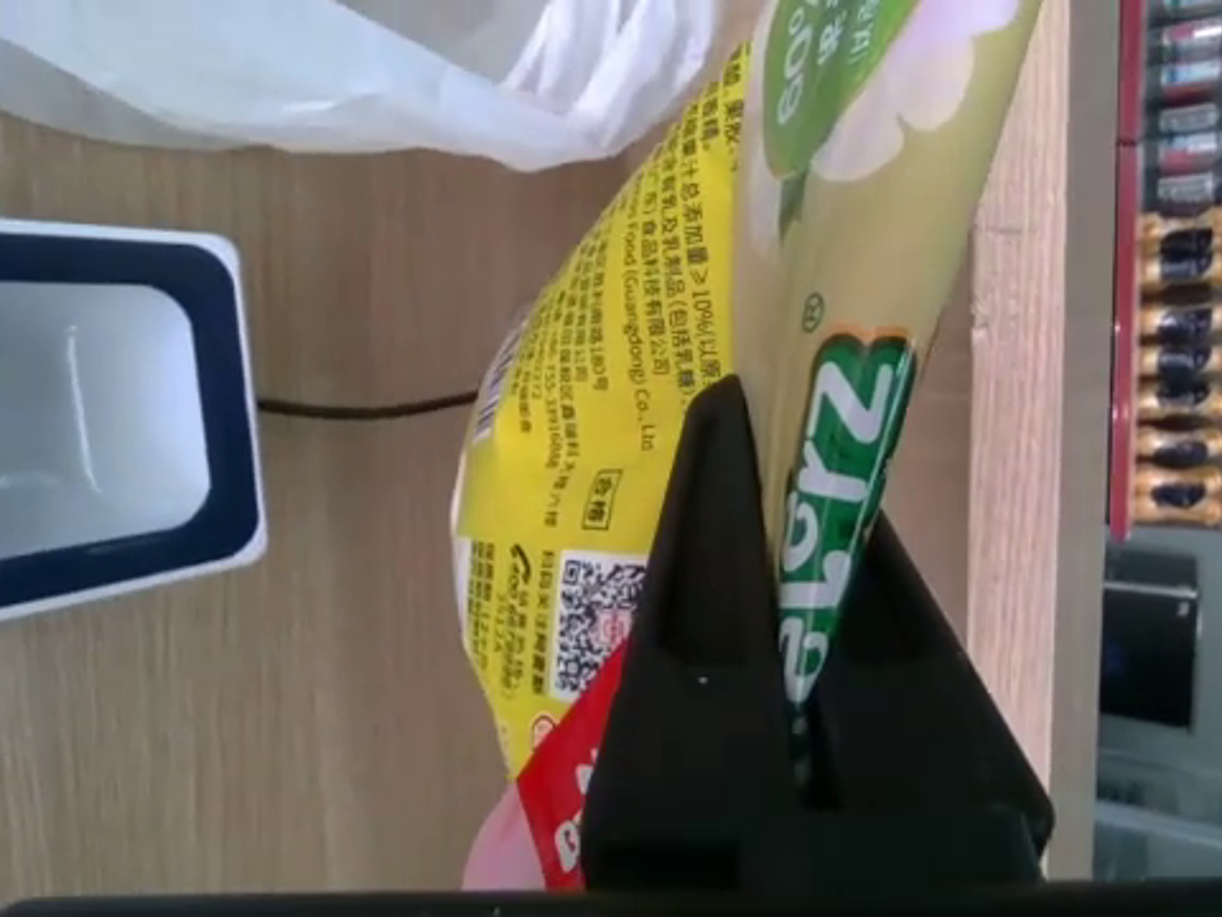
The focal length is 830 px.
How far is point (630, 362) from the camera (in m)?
0.117
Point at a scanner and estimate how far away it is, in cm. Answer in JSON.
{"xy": [44, 419], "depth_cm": 19.5}
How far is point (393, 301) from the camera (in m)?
0.350
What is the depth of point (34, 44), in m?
0.197
